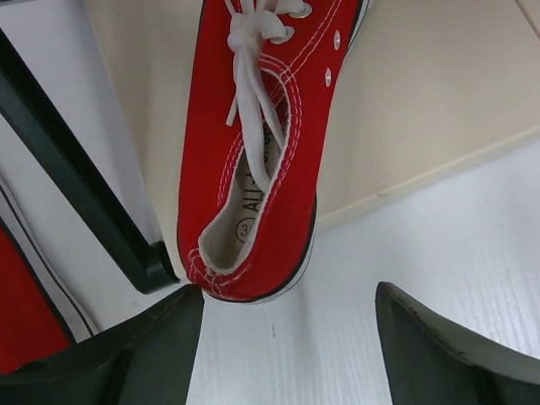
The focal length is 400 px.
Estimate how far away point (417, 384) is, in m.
0.100
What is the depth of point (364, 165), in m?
0.206
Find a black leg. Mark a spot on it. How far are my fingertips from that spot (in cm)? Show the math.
Where the fingertips would meet: pixel (287, 293), depth ≈ 14.9 cm
Black leg: pixel (58, 162), depth ≈ 17.4 cm
Ahead = object depth − fingertip depth = 17.4 − 14.9 = 2.5 cm
Right of the fingertips ≈ -10.2 cm
Down from the fingertips ≈ -5.5 cm
Straight-line distance = √(ahead² + right² + down²) = √(2.5² + (-10.2)² + (-5.5)²) = 11.9 cm
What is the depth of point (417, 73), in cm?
21.1
